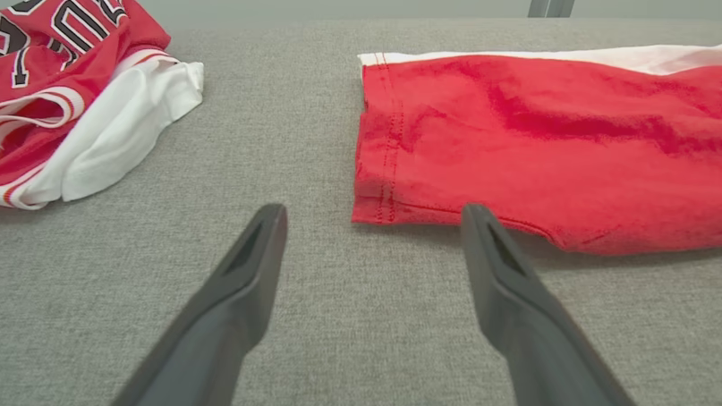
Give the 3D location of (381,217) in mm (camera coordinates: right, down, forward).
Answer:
(9, 6, 193)

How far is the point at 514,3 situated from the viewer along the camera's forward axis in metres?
0.71

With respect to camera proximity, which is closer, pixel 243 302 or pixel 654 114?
pixel 243 302

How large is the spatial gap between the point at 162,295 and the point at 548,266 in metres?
0.16

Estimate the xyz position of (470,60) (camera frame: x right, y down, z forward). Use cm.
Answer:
(6.7, -8.8, 26.6)

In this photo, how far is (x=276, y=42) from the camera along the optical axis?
361mm

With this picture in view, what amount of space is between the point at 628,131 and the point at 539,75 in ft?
0.20

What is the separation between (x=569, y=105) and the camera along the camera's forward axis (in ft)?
0.77

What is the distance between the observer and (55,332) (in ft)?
0.56

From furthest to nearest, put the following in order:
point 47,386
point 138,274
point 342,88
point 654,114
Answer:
point 342,88 → point 654,114 → point 138,274 → point 47,386

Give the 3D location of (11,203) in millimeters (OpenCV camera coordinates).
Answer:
(-162, 0, 197)

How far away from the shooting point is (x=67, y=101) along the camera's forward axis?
22.8cm

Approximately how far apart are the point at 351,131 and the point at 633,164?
145 millimetres

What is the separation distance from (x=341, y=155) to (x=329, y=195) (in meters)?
0.03

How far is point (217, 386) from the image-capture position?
69 mm

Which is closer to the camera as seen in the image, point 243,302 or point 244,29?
point 243,302

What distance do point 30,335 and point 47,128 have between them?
116 millimetres

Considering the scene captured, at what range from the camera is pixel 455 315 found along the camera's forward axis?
174 mm

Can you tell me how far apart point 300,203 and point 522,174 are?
10.6 cm

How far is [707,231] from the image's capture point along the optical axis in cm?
17.3

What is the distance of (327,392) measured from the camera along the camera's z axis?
0.16 metres

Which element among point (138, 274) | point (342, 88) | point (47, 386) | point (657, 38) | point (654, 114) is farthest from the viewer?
point (657, 38)
